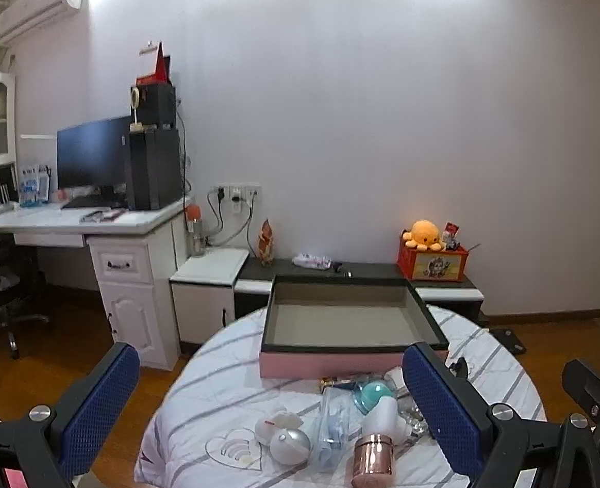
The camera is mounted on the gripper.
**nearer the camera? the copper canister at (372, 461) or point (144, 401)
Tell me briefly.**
The copper canister at (372, 461) is closest.

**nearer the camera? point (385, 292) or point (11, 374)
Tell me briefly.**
Point (385, 292) is closest.

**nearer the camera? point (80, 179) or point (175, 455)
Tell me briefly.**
Point (175, 455) is closest.

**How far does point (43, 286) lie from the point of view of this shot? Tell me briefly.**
Estimated at 1.464 m.

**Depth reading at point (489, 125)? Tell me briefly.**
Roughly 1.432 m.

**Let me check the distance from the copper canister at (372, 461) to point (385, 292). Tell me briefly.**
Around 0.415 m, point to point.

